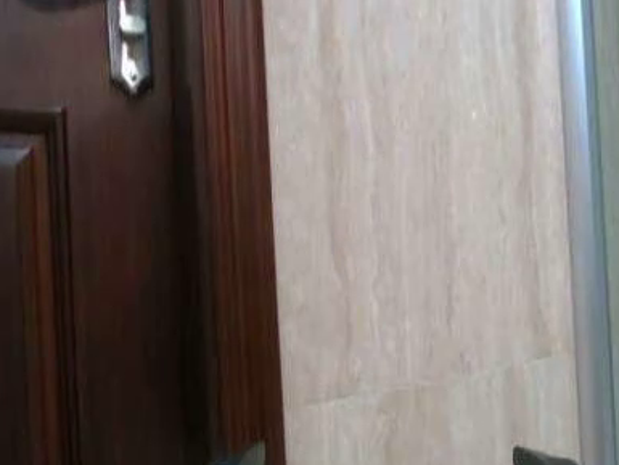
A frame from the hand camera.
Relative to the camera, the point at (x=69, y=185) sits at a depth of 60.3 centimeters.
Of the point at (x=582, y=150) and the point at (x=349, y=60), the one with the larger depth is the point at (x=582, y=150).
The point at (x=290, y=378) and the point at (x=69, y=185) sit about 28.6 centimeters from each other.
